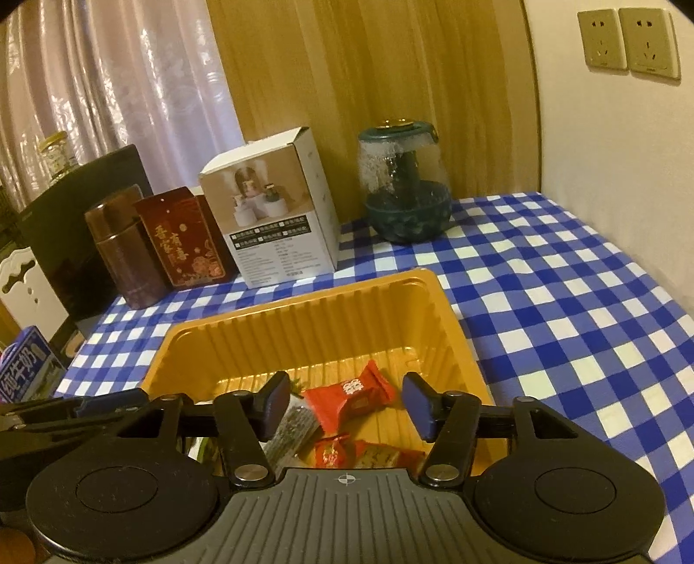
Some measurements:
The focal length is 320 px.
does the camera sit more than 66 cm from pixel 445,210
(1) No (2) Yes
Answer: (1) No
